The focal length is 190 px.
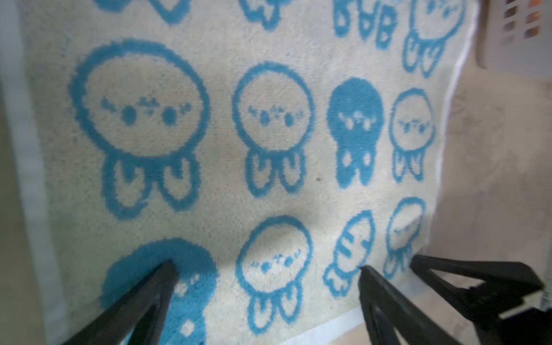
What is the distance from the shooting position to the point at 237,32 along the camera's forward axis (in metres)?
0.098

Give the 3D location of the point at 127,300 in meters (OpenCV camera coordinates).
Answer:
(-0.051, 0.046, 0.071)

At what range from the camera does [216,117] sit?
10.0cm

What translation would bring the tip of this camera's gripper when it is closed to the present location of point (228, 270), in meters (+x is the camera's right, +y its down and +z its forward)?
(-0.021, 0.006, 0.019)

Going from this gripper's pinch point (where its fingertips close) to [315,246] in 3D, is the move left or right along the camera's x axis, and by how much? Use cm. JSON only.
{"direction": "right", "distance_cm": 3.6}

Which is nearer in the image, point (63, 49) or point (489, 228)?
point (63, 49)

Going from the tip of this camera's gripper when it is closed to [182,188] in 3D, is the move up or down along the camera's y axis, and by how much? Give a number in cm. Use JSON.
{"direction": "up", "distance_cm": 4.1}

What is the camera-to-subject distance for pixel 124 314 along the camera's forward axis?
0.066 m

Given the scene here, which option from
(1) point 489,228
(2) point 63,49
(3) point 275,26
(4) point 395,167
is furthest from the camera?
(1) point 489,228

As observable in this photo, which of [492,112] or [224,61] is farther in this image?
[492,112]

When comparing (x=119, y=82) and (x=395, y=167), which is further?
(x=395, y=167)

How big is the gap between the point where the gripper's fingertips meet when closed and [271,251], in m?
0.028

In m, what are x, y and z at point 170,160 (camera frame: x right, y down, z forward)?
(-0.046, -0.003, 0.094)

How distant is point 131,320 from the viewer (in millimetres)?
68

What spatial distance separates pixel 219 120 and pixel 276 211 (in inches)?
2.38

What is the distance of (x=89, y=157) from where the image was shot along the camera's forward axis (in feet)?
0.269

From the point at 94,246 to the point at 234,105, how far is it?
0.089 m

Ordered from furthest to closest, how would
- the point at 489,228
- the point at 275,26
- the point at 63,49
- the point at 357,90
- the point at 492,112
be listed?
the point at 489,228, the point at 492,112, the point at 357,90, the point at 275,26, the point at 63,49

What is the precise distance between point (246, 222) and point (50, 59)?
107 mm

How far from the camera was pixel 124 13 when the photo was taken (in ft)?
0.265

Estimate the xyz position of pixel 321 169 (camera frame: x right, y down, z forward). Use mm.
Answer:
(37, 2, 129)

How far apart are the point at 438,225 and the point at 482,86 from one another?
141 millimetres

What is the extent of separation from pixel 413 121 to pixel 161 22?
0.613ft

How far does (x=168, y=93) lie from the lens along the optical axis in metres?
0.090

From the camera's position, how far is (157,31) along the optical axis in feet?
0.281

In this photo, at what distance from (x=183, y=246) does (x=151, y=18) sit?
101 mm

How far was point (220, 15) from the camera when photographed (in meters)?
0.094
